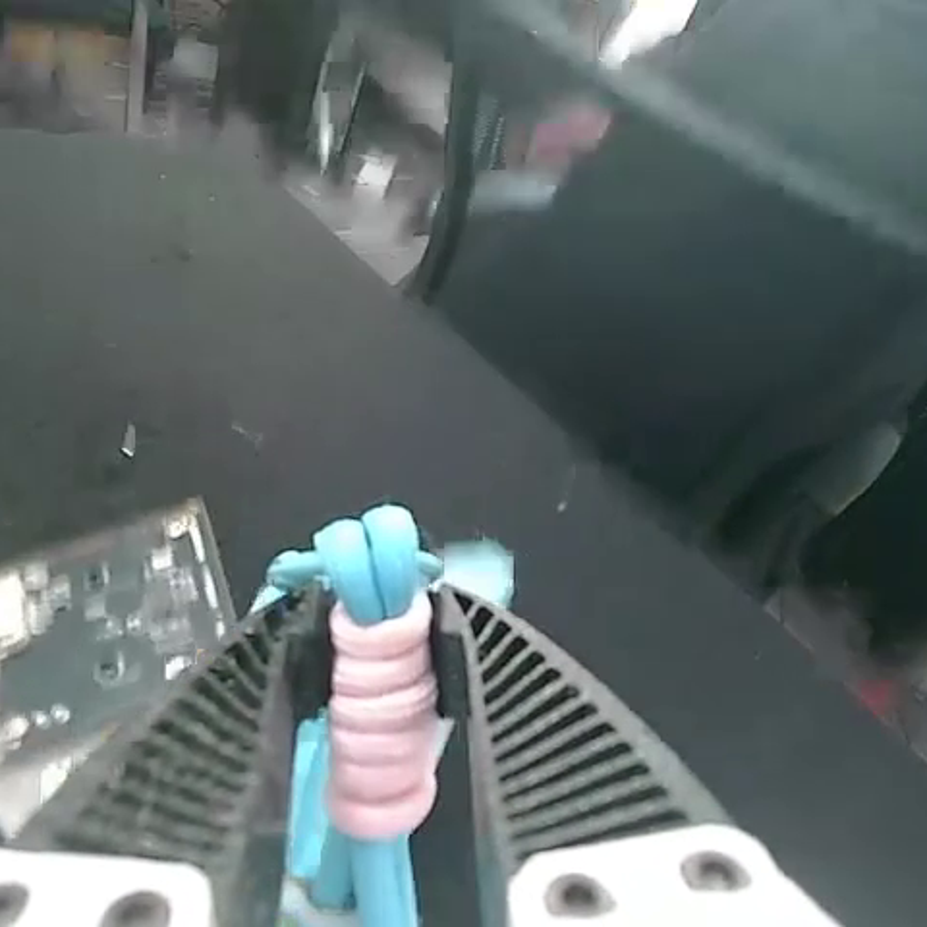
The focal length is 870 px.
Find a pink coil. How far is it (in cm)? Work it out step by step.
Location: (381, 709)
Edges: (383, 622), (383, 839)
Span in pixels = 839 - 622 = 217 px
Physical span ≈ 3.0 cm
Depth = focal length * physical span / span in pixels = 870 * 3.0 / 217 = 12.0 cm
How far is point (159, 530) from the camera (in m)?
0.389
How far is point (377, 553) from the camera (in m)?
0.120
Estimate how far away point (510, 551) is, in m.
0.458
